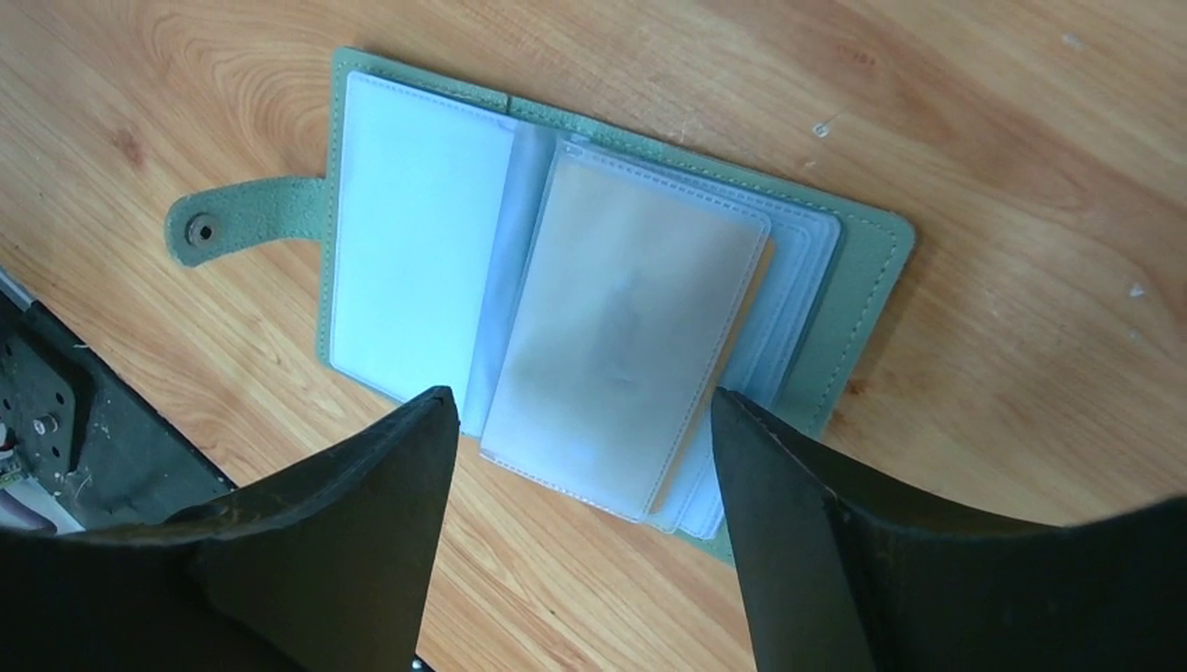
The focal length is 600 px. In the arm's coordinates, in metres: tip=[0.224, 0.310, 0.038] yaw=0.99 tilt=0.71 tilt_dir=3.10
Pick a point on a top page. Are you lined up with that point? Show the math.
Top page: at (630, 336)
Where the gripper would land if lowered vertically: (585, 387)
Offset right in the picture ~ 0.012 m
Offset up in the picture ~ 0.015 m
Picture right, in the arm's axes = (cos(yaw), sin(yaw)) = (cos(0.99), sin(0.99)) = (0.549, 0.836)
Picture up, in the arm's axes = (-sin(yaw), cos(yaw)) = (-0.836, 0.549)
Move = offset right * picture right + offset up * picture up = 0.012 * (0.549, 0.836) + 0.015 * (-0.836, 0.549) = (-0.006, 0.018) m
New position = tip + move = (0.224, 0.310) + (-0.006, 0.018) = (0.218, 0.328) m
Length of the move = sqrt((-0.006)**2 + 0.018**2) = 0.019 m
Lined up (within 0.02 m)? 0.019 < 0.02, so yes
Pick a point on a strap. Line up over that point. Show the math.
Strap: at (210, 231)
Where the gripper would land if lowered vertically: (585, 387)
Offset right in the picture ~ -0.106 m
Offset up in the picture ~ 0.040 m
Picture right, in the arm's axes = (cos(yaw), sin(yaw)) = (cos(0.99), sin(0.99)) = (0.549, 0.836)
Picture up, in the arm's axes = (-sin(yaw), cos(yaw)) = (-0.836, 0.549)
Move = offset right * picture right + offset up * picture up = -0.106 * (0.549, 0.836) + 0.040 * (-0.836, 0.549) = (-0.092, -0.067) m
New position = tip + move = (0.224, 0.310) + (-0.092, -0.067) = (0.132, 0.243) m
Length of the move = sqrt((-0.092)**2 + (-0.067)**2) = 0.114 m
Lined up before moving (within 0.02 m)? 0.114 >= 0.02, so no
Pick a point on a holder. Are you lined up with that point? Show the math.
Holder: at (868, 266)
Where the gripper would land if lowered vertically: (585, 387)
Offset right in the picture ~ 0.064 m
Offset up in the picture ~ 0.035 m
Picture right, in the arm's axes = (cos(yaw), sin(yaw)) = (cos(0.99), sin(0.99)) = (0.549, 0.836)
Picture up, in the arm's axes = (-sin(yaw), cos(yaw)) = (-0.836, 0.549)
Move = offset right * picture right + offset up * picture up = 0.064 * (0.549, 0.836) + 0.035 * (-0.836, 0.549) = (0.006, 0.073) m
New position = tip + move = (0.224, 0.310) + (0.006, 0.073) = (0.230, 0.383) m
Length of the move = sqrt(0.006**2 + 0.073**2) = 0.073 m
Lined up (within 0.02 m)? 0.073 >= 0.02, so no
